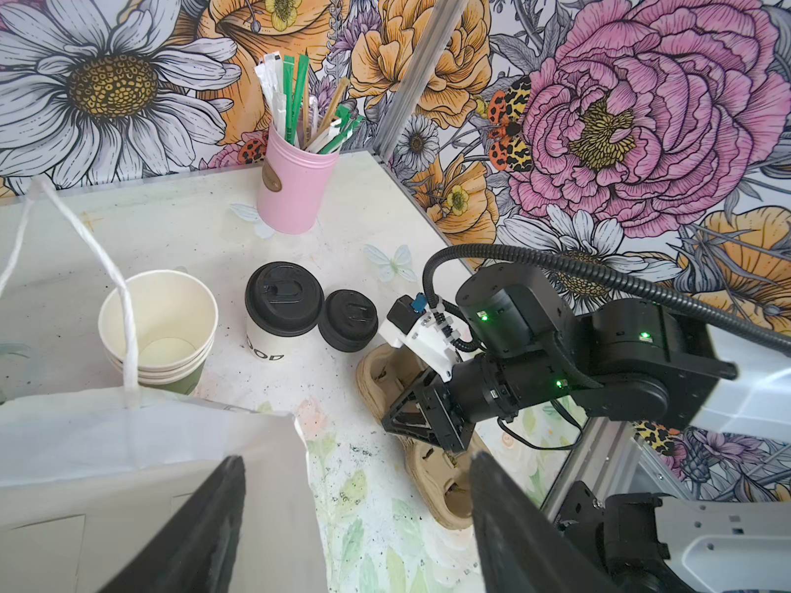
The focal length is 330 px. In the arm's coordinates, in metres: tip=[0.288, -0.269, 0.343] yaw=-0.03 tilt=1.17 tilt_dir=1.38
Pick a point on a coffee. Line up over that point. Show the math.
Coffee: at (281, 313)
Spot straight below the gripper: (294, 514)
Offset right in the image ≈ -0.006 m
Offset up in the image ≈ 0.180 m
Image right, in the arm's axes = (cos(yaw), sin(yaw)) = (cos(-0.03), sin(-0.03)) = (1.000, -0.030)
Image up, in the arm's axes = (-sin(yaw), cos(yaw)) = (0.030, 1.000)
Move = offset right × image right + offset up × image up = -0.006 × (1.000, -0.030) + 0.180 × (0.030, 1.000) = (-0.001, 0.180) m
Goal = tip + move = (0.288, -0.269) + (-0.001, 0.180) = (0.287, -0.089) m
Length of the move = √((-0.001)² + 0.180²) = 0.180 m
Lined up before the move (within 0.02 m)? 0.180 ≥ 0.02, so no
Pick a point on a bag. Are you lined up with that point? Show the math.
Bag: at (102, 462)
Spot straight below the gripper: (294, 514)
Offset right in the image ≈ -0.089 m
Offset up in the image ≈ 0.019 m
Image right, in the arm's axes = (cos(yaw), sin(yaw)) = (cos(-0.03), sin(-0.03)) = (1.000, -0.030)
Image up, in the arm's axes = (-sin(yaw), cos(yaw)) = (0.030, 1.000)
Move = offset right × image right + offset up × image up = -0.089 × (1.000, -0.030) + 0.019 × (0.030, 1.000) = (-0.088, 0.022) m
Goal = tip + move = (0.288, -0.269) + (-0.088, 0.022) = (0.200, -0.247) m
Length of the move = √((-0.088)² + 0.022²) = 0.091 m
Lined up (within 0.02 m)? 0.091 ≥ 0.02, so no
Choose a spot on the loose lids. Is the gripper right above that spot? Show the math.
Loose lids: at (348, 317)
Spot straight below the gripper: (294, 514)
Offset right in the image ≈ 0.097 m
Offset up in the image ≈ 0.248 m
Image right, in the arm's axes = (cos(yaw), sin(yaw)) = (cos(-0.03), sin(-0.03)) = (1.000, -0.030)
Image up, in the arm's axes = (-sin(yaw), cos(yaw)) = (0.030, 1.000)
Move = offset right × image right + offset up × image up = 0.097 × (1.000, -0.030) + 0.248 × (0.030, 1.000) = (0.104, 0.245) m
Goal = tip + move = (0.288, -0.269) + (0.104, 0.245) = (0.392, -0.024) m
Length of the move = √(0.104² + 0.245²) = 0.266 m
Lined up (within 0.02 m)? 0.266 ≥ 0.02, so no
